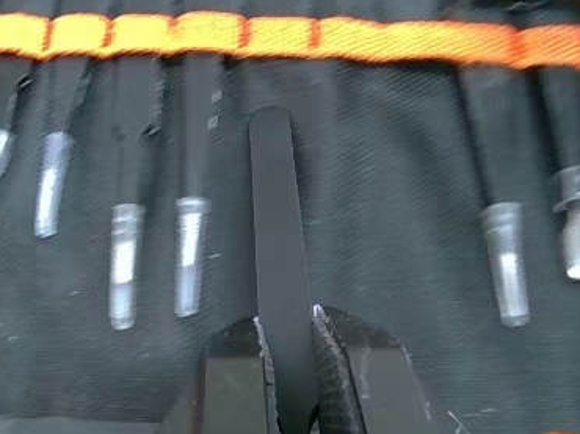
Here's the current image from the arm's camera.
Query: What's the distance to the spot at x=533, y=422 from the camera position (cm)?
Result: 11.5 cm
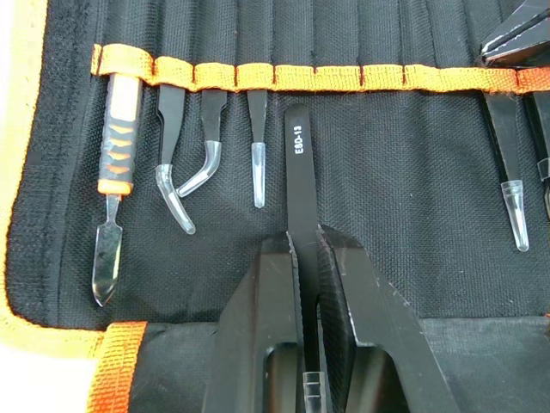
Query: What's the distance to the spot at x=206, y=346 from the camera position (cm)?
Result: 9.8 cm
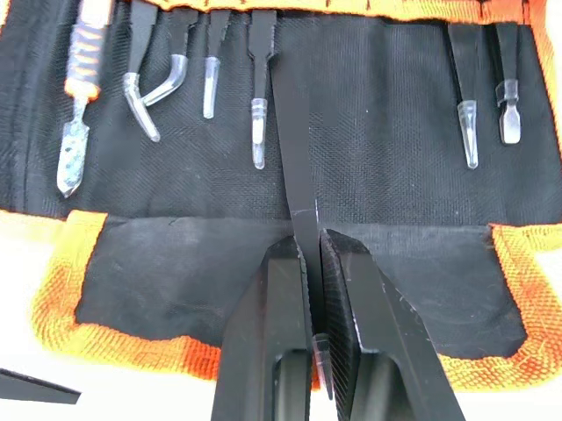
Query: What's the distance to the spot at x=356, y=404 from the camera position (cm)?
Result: 6.4 cm
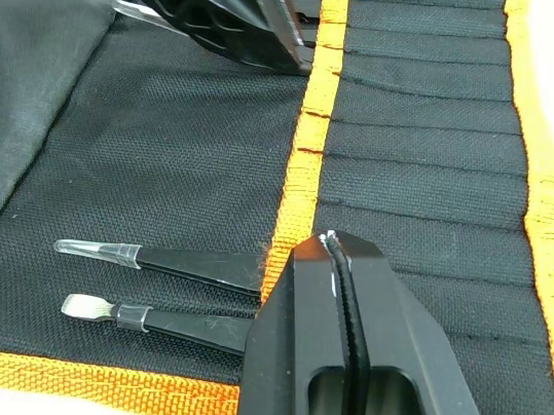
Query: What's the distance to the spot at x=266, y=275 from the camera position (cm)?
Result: 10.2 cm
